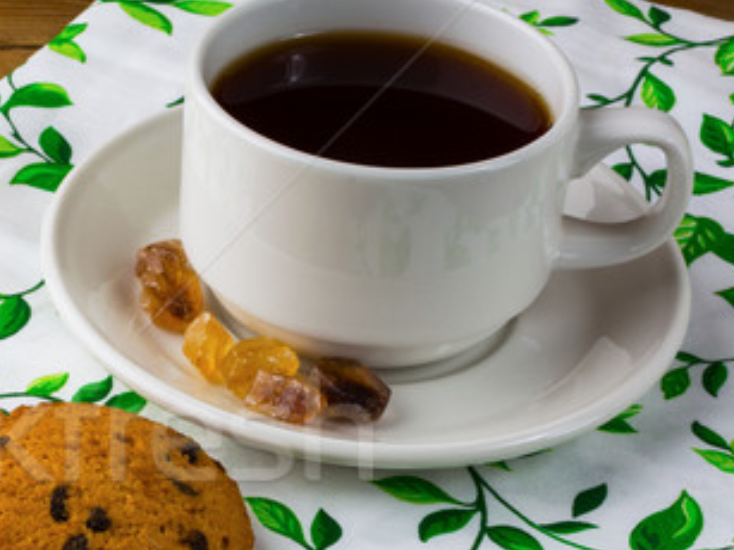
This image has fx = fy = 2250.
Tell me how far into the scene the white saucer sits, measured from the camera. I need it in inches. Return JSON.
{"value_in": 19.2}

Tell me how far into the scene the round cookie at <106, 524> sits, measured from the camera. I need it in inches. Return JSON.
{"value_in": 17.1}

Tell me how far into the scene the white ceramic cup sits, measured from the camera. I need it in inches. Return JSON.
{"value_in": 18.2}

